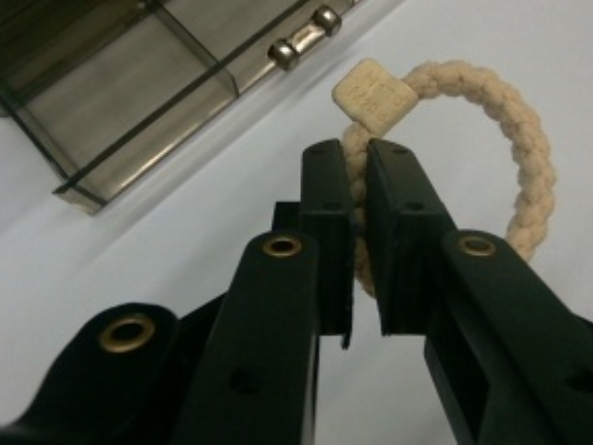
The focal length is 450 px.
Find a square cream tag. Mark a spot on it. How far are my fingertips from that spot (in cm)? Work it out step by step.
Where the fingertips would meet: pixel (363, 205), depth ≈ 11.2 cm
Square cream tag: pixel (375, 97), depth ≈ 9.8 cm
Forward = object depth - fingertip depth = 9.8 - 11.2 = -1.4 cm
Right of the fingertips ≈ 0.2 cm
Down from the fingertips ≈ -2.4 cm
Distance = sqrt(forward^2 + right^2 + down^2) = sqrt((-1.4)^2 + 0.2^2 + (-2.4)^2) = 2.8 cm
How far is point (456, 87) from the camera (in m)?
0.100
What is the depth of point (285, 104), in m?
0.202
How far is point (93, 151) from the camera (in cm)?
19.2
